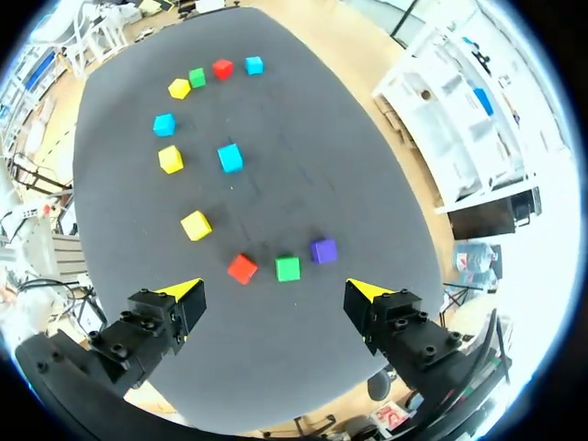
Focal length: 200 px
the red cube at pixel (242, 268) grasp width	3.2 centimeters.
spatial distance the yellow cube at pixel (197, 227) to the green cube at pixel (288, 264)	13.6 centimeters.
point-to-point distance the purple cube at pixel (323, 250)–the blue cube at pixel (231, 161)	18.6 centimeters.
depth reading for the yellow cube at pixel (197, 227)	25.0 centimeters.
